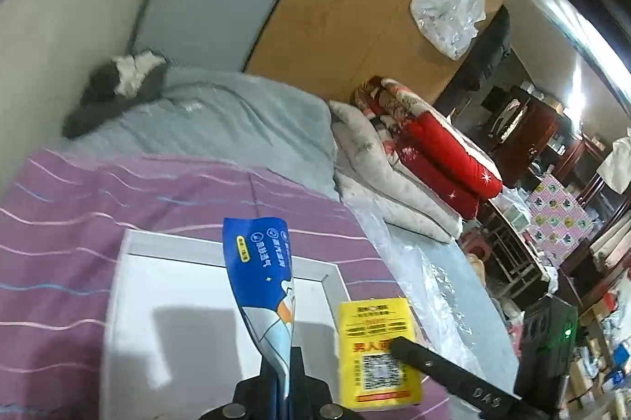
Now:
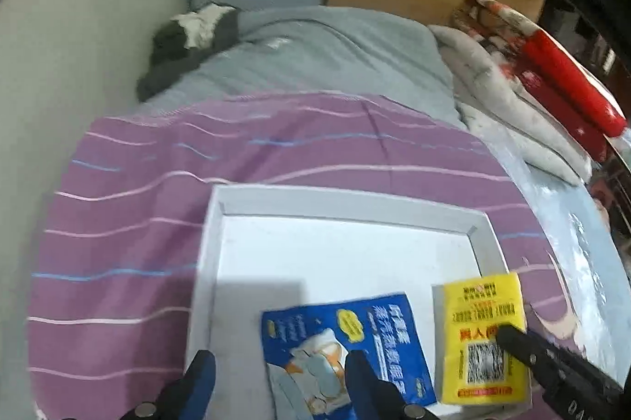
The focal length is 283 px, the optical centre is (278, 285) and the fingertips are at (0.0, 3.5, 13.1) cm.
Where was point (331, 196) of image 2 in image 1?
[213, 247]
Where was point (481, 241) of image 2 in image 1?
[331, 286]
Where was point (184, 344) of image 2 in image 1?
[100, 350]
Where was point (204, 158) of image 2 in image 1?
[120, 205]
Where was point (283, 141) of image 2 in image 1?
[182, 200]
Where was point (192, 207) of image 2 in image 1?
[109, 243]
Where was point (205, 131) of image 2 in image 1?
[123, 183]
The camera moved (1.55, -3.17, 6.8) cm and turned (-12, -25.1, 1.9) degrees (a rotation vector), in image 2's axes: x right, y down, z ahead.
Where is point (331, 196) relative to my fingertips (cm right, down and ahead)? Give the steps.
Match in image 1: (213, 247)
Lens distortion: too large to triangulate
Estimated depth ≈ 22.5 cm
Right of the camera ≈ 4.4 cm
Down from the camera ≈ -7.5 cm
Offset = (right, down, depth) − fingertips = (4.4, -7.5, 22.5) − (0.0, 3.5, 13.1) = (4.4, -11.0, 9.4) cm
Between the fingers? no
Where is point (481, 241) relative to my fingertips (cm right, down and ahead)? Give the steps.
Match in image 1: (331, 286)
Lens distortion: too large to triangulate
Estimated depth ≈ 23.4 cm
Right of the camera ≈ 20.8 cm
Down from the camera ≈ -4.5 cm
Offset = (right, down, depth) − fingertips = (20.8, -4.5, 23.4) − (0.0, 3.5, 13.1) = (20.8, -8.0, 10.3) cm
Between the fingers? no
